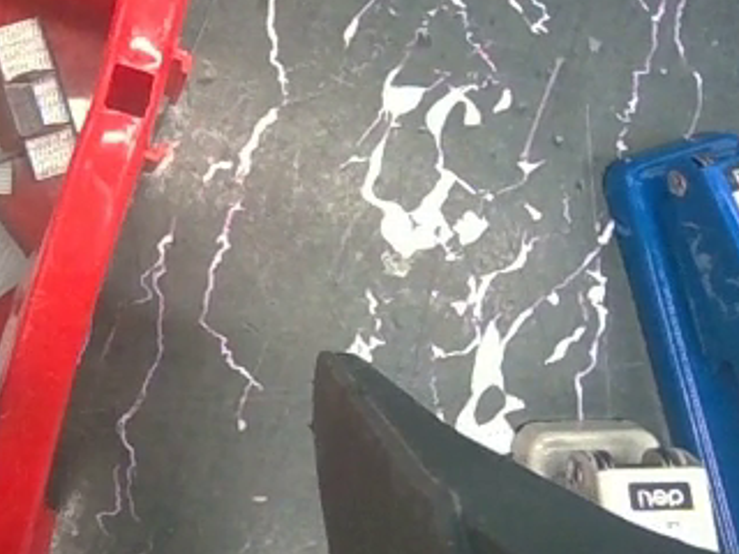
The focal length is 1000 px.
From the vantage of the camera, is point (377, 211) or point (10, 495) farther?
point (377, 211)

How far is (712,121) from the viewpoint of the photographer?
25.6cm

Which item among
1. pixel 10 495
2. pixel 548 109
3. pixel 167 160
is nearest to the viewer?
pixel 10 495

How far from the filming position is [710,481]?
0.25 m

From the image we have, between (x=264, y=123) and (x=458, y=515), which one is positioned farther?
(x=264, y=123)

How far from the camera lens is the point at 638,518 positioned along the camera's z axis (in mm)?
217

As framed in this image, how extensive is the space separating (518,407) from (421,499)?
156 mm

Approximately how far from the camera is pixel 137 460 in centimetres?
22.7

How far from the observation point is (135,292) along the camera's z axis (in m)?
0.23

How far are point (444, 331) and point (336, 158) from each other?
0.156 ft

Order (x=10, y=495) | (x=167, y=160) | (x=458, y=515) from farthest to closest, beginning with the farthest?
(x=167, y=160)
(x=10, y=495)
(x=458, y=515)

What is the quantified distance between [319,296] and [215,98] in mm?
52

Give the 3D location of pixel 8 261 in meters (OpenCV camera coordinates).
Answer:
(-0.077, -0.003, 0.205)

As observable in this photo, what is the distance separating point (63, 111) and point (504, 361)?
0.384 feet

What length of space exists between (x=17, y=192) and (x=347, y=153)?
0.250 feet

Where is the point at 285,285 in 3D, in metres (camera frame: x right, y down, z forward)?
(-0.020, 0.002, 0.233)

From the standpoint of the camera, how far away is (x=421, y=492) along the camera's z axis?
95 mm

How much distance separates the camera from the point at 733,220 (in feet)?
0.72

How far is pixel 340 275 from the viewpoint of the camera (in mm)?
236

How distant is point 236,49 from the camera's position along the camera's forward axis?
22.7 cm

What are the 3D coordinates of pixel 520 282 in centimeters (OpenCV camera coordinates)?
(3.4, 0.1, 24.6)

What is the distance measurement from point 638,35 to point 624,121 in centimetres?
2.1
